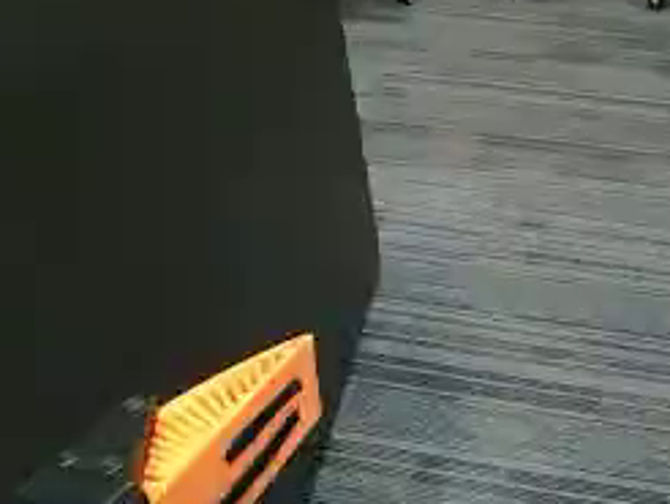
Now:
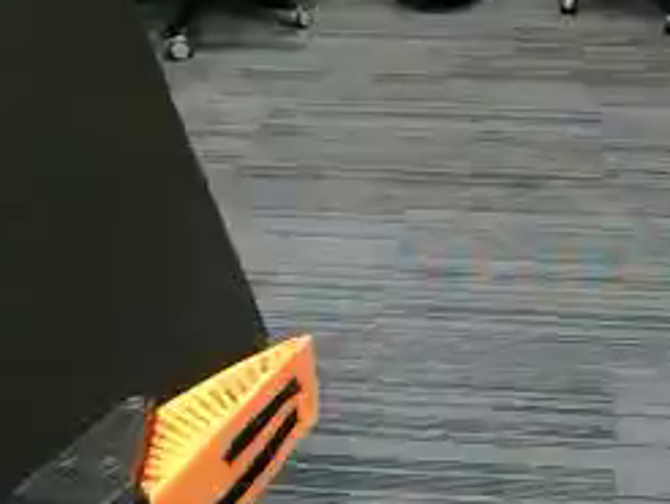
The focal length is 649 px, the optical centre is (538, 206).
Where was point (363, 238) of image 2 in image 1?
[463, 190]
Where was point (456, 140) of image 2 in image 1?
[548, 113]
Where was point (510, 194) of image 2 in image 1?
[597, 165]
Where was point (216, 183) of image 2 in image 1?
hidden
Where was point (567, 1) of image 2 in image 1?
out of view
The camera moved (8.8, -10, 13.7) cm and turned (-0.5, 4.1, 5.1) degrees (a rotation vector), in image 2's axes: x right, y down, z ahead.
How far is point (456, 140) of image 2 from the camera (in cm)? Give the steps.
Match in image 1: (548, 113)
Lens distortion: small
With the camera's turn undone = (548, 113) rotated by (0.5, -4.1, -5.1) degrees = (493, 109)
Disparity in x = 493 − 456 = 37 px
Pixels from centre = 493 − 538 = -45 px
Depth = (focal length × move right − pixels from centre × move ahead) / disparity = (649 × 8.8 − (-45) × 13.7) / 37 = (5711.2 − (-616.5)) / 37 = 6327.7 / 37 = 171.0 cm
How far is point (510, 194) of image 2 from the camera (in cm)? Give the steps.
Match in image 1: (597, 165)
Lens distortion: small
With the camera's turn undone = (597, 165) rotated by (0.5, -4.1, -5.1) degrees = (546, 156)
Disparity in y = 156 − 194 = -38 px
Pixels from centre = 156 − 206 = -50 px
Depth = (focal length × move down − pixels from centre × move ahead) / disparity = (649 × (-10) − (-50) × 13.7) / (-38) = (-6490 − (-685)) / (-38) = -5805 / (-38) = 152.8 cm
